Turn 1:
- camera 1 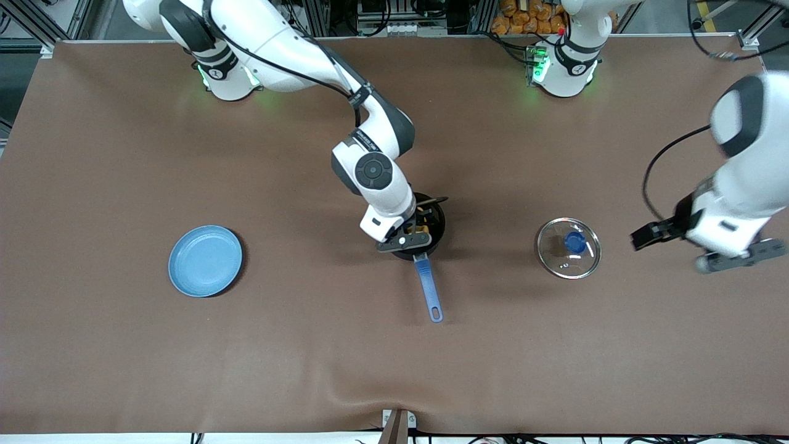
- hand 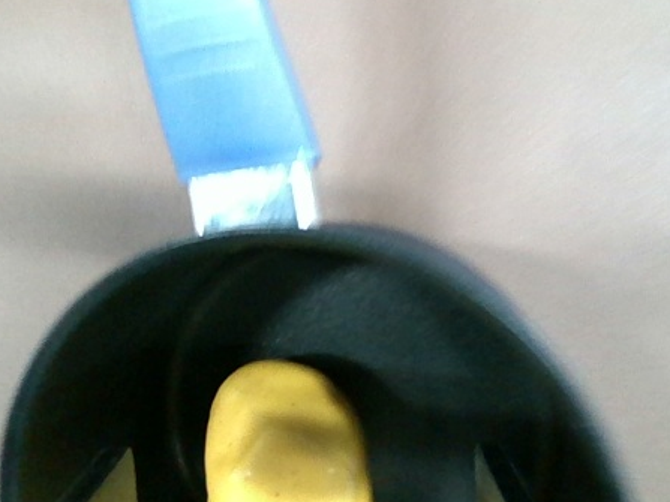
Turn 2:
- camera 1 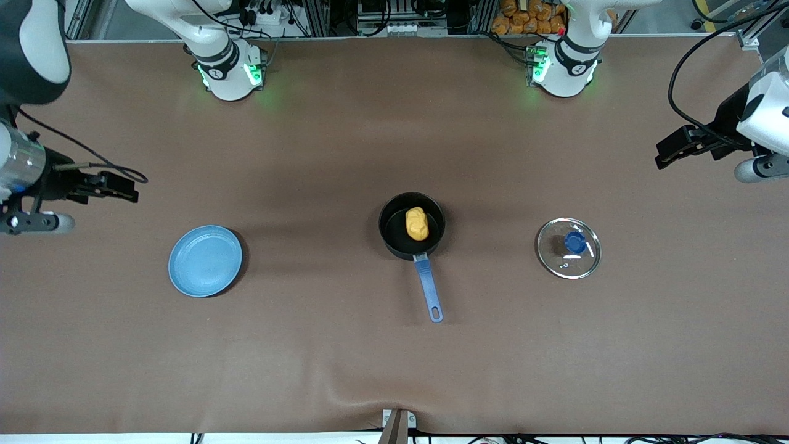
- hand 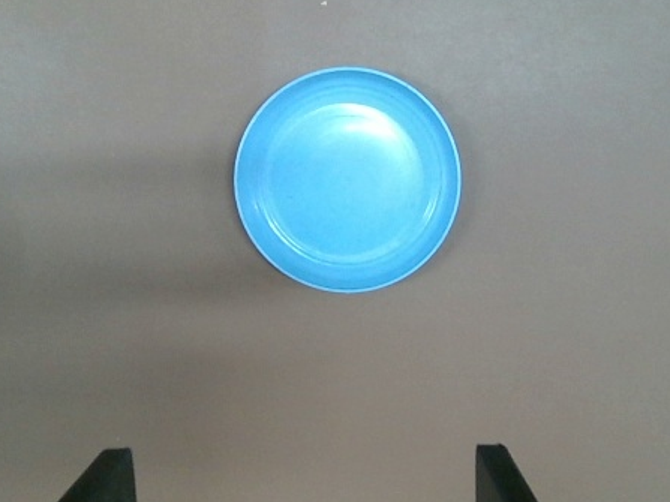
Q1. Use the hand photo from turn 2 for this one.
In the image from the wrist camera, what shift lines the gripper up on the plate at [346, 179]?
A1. 1.7 cm to the right, 7.7 cm up

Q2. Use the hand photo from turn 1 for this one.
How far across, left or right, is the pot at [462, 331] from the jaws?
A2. 5.5 cm to the right

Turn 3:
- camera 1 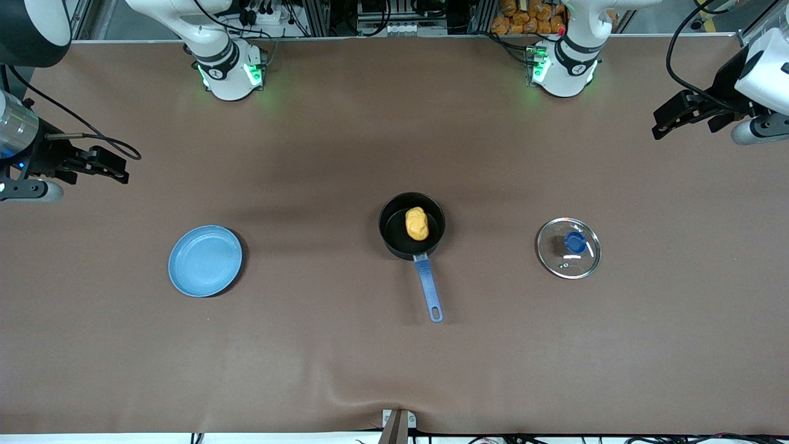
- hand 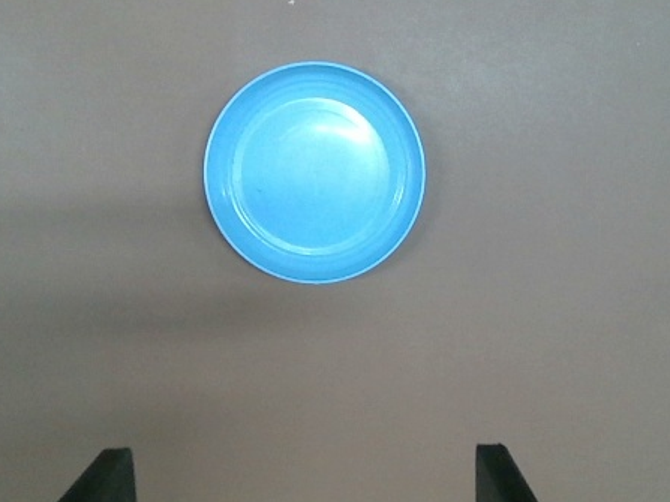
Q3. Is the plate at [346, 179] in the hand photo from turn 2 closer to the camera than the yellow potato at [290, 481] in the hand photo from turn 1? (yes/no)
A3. no

